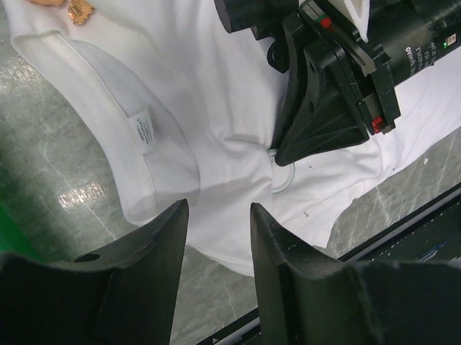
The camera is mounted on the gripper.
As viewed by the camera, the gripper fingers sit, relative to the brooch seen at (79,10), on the right.
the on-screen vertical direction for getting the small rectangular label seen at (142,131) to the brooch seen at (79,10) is up
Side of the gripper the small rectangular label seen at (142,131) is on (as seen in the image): left
